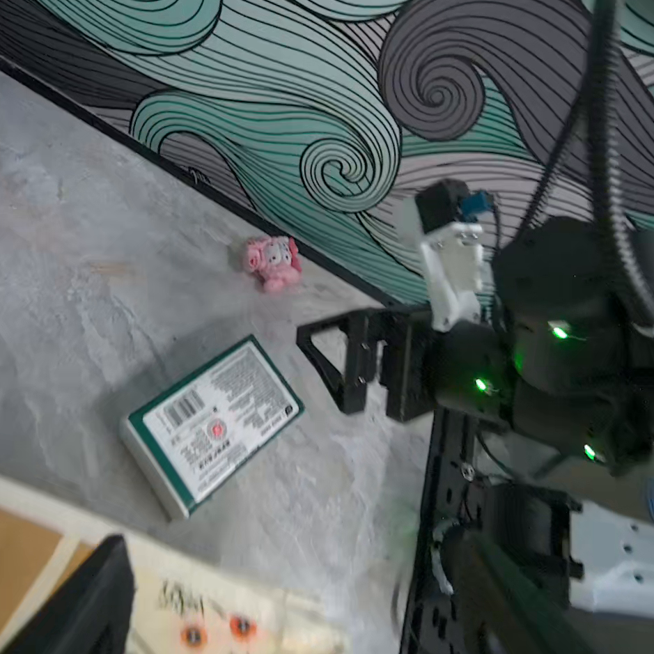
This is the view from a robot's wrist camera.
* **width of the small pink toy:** 6.5 centimetres
